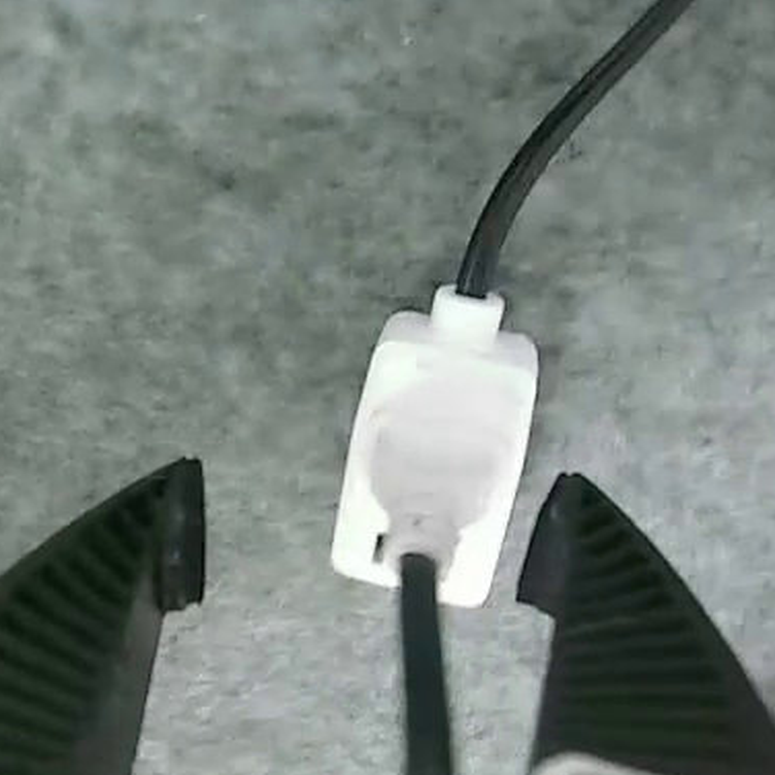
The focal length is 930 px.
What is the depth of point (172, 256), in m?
0.173
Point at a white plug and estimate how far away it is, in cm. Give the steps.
Location: (440, 437)
Opposite edges: (356, 423), (523, 461)
Span in the image = sqrt((523 - 356)^2 + (461 - 423)^2) = 171 px
Physical span: about 2.9 cm
Distance from the camera = focal length * physical span / span in the image = 930 * 2.9 / 171 = 15.8 cm
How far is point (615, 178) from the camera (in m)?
0.162
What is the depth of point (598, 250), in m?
0.169
